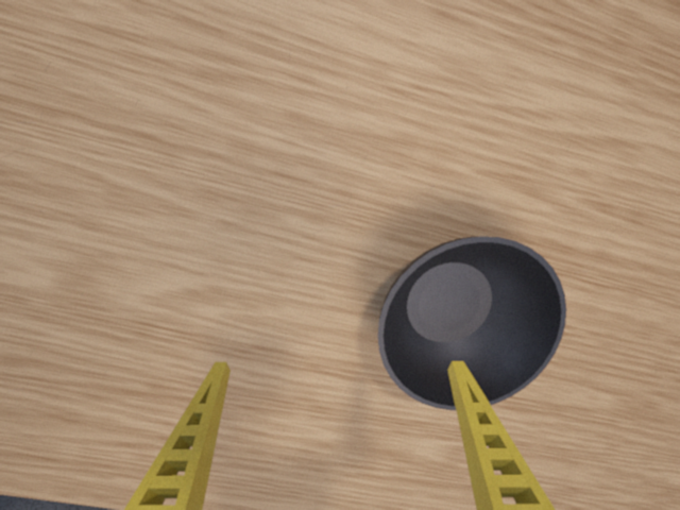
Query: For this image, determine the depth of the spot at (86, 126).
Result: Approximately 0.189 metres.
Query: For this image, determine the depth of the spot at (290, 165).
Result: Approximately 0.202 metres.
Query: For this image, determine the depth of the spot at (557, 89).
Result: Approximately 0.201 metres.
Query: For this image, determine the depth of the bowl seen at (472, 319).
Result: Approximately 0.235 metres.
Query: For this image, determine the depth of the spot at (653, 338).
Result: Approximately 0.255 metres.
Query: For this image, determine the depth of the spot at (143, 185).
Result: Approximately 0.200 metres.
